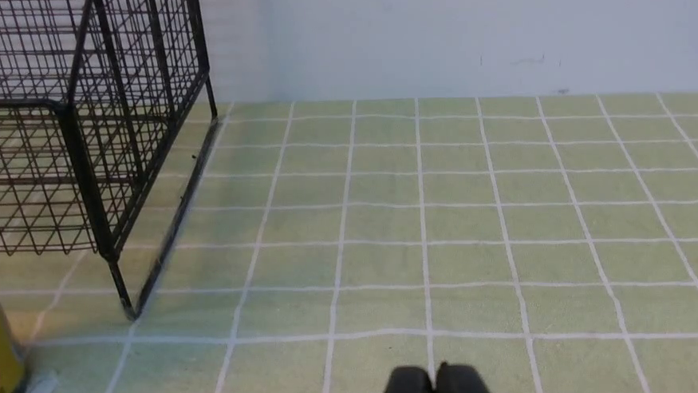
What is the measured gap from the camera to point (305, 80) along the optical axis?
23.49 inches

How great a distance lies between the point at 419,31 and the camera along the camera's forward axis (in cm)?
57.1

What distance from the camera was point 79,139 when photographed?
0.33m

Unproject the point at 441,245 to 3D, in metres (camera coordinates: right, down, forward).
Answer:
(0.055, 0.029, 0.426)

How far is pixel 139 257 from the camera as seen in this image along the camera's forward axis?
0.43m

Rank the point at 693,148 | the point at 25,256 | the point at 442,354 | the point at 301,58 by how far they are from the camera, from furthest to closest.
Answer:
the point at 301,58
the point at 693,148
the point at 25,256
the point at 442,354

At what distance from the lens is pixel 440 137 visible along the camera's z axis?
1.778 ft

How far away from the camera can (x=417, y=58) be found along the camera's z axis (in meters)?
0.58

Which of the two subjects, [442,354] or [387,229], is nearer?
[442,354]

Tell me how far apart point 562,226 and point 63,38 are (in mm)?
409

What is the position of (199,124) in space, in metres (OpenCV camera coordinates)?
(-0.113, -0.055, 0.570)

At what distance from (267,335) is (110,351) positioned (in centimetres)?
7.6

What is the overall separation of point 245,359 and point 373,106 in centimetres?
28.7

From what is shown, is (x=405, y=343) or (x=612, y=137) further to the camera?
(x=612, y=137)

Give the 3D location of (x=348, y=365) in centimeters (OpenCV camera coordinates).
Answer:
(0.0, 8.1, 34.5)

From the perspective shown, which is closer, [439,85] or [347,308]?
[347,308]

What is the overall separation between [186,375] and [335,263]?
0.11m

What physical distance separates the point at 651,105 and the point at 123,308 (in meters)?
0.43

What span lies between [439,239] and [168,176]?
195 mm

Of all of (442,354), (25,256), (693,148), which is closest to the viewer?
(442,354)

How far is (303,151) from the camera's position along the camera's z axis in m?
0.53

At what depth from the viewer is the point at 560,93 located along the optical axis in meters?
0.60

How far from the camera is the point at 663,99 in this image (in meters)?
0.58
